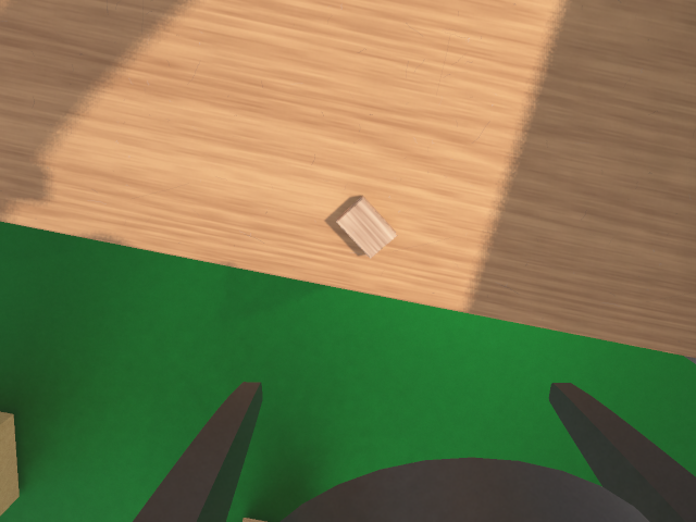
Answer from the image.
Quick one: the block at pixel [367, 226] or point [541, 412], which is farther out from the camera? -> point [541, 412]
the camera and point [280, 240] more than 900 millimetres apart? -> no
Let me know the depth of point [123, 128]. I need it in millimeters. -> ~330 millimetres
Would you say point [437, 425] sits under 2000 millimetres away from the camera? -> yes
